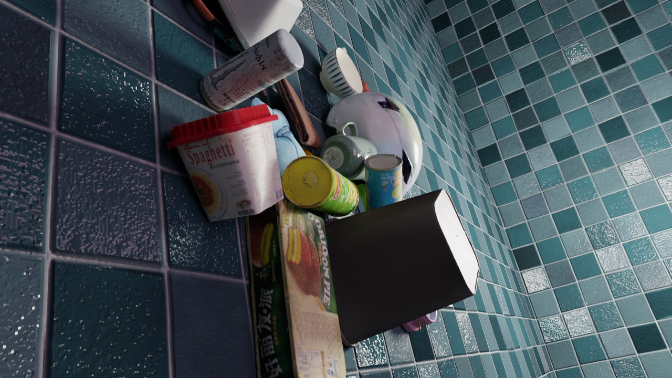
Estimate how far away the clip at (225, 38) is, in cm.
78.7
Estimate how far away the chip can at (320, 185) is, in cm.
74.2
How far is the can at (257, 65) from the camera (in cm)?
67.1
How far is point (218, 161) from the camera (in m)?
0.540
